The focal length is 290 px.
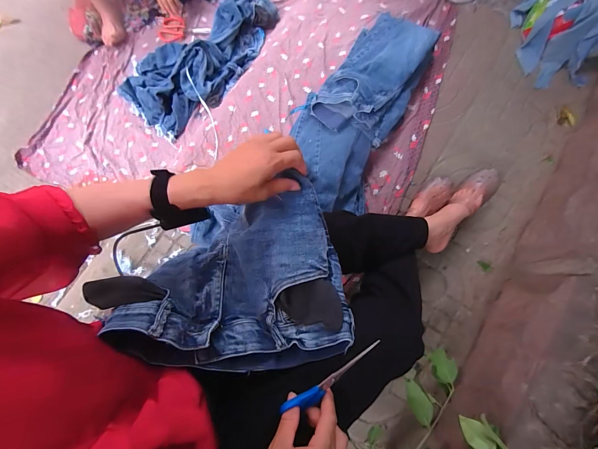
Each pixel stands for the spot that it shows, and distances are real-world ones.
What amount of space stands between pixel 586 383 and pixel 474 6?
1.227 m

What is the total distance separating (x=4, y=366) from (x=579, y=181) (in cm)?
107.2

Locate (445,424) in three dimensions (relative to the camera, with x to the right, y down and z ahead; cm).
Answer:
(31.5, 43.0, 62.4)

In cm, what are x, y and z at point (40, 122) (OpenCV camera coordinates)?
(-107.7, -42.2, 120.6)

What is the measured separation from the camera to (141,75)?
3.674 ft

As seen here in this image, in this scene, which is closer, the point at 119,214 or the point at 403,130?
the point at 119,214

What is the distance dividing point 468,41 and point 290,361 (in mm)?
1221

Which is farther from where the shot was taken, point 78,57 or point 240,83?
point 78,57

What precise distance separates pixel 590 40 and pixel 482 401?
3.650ft

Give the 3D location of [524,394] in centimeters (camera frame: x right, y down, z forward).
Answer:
(42.1, 31.8, 54.3)

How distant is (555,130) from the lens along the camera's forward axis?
941mm

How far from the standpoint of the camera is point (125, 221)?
0.377 meters

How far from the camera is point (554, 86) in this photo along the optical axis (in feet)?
3.254

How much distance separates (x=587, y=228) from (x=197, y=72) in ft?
3.942

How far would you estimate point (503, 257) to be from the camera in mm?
831

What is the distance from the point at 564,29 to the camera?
934 millimetres

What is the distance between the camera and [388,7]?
1.089 m

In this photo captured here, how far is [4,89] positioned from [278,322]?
175.2 cm

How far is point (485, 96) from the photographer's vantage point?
98.1cm

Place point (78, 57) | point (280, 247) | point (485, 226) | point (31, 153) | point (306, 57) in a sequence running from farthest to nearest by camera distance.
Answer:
point (78, 57) > point (31, 153) > point (306, 57) > point (485, 226) > point (280, 247)

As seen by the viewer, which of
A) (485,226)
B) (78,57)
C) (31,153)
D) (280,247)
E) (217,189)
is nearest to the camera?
(217,189)

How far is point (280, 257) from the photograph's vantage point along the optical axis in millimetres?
424

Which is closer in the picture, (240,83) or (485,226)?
(485,226)
